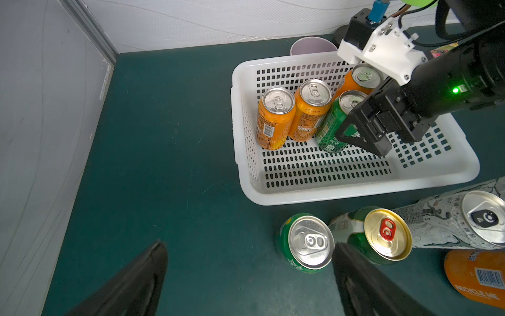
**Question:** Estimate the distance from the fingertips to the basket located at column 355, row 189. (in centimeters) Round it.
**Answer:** Approx. 21 cm.

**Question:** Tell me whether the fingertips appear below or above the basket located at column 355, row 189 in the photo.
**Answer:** Below.

